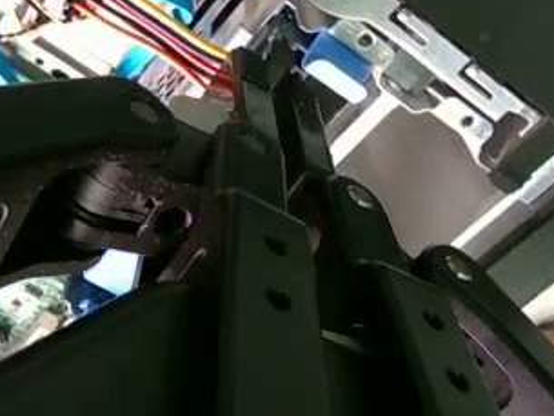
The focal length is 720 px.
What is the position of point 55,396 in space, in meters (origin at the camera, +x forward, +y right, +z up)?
(0.068, -0.021, -0.018)

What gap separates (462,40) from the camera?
0.158 metres

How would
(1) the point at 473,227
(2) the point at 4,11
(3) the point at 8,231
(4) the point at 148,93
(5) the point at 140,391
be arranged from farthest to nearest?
1. (2) the point at 4,11
2. (1) the point at 473,227
3. (4) the point at 148,93
4. (3) the point at 8,231
5. (5) the point at 140,391

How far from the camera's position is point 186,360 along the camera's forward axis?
0.080m

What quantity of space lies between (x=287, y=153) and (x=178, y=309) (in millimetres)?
58

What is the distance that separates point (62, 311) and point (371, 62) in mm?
292

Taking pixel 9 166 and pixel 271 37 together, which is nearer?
pixel 9 166

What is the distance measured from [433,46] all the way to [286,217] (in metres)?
0.079

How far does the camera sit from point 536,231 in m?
0.191

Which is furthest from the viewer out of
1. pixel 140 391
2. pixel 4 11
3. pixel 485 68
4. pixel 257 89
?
pixel 4 11

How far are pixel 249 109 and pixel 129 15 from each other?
0.138 ft

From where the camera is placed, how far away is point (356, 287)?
0.107m

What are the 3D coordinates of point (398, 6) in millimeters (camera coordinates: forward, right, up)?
(156, 26, 44)

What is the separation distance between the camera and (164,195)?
0.363ft

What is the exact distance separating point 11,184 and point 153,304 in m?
0.024

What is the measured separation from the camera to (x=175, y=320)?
8.5 cm

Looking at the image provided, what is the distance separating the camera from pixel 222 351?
0.074 metres

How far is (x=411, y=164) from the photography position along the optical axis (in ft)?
0.897

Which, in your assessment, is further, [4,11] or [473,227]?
[4,11]

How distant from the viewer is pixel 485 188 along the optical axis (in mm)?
206

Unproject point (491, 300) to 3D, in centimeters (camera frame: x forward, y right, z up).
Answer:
(12.1, 3.4, -1.5)

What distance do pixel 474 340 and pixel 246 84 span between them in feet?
0.214

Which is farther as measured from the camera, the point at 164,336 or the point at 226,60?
the point at 226,60
